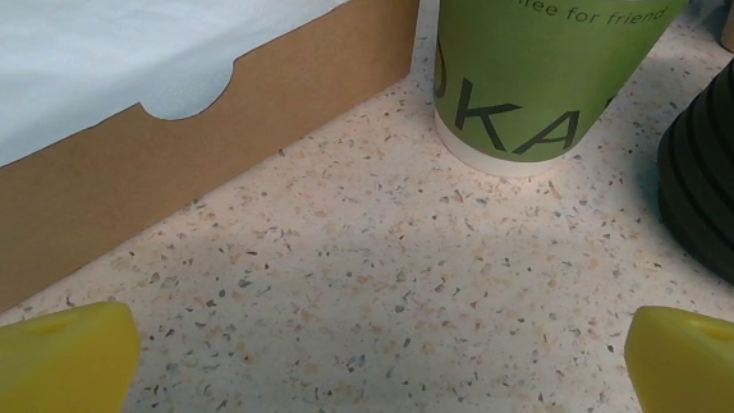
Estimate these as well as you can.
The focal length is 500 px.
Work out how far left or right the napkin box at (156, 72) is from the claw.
9.4 cm left to line up with the napkin box at (156, 72).
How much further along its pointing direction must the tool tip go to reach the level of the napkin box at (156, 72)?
13.0 cm along the approach axis.
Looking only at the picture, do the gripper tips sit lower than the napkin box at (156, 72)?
Yes.
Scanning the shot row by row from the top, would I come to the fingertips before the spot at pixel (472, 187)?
No.
